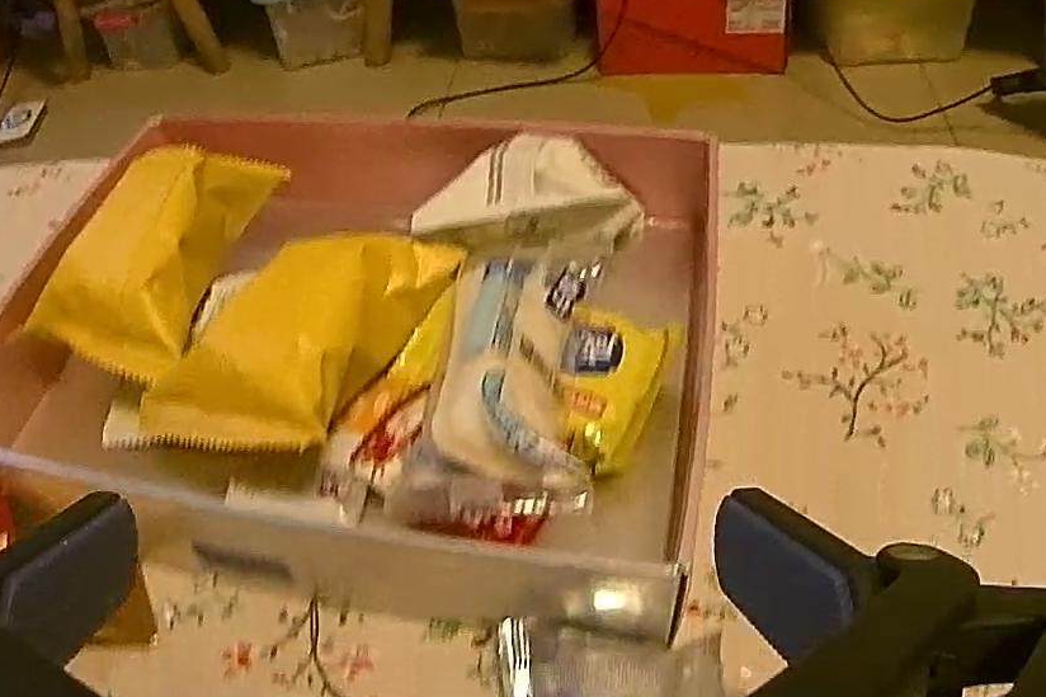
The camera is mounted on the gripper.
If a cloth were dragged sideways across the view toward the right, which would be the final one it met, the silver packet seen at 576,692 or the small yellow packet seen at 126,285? the silver packet
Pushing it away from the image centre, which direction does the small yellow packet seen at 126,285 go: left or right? left
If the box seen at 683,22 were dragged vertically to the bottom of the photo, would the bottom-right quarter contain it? yes
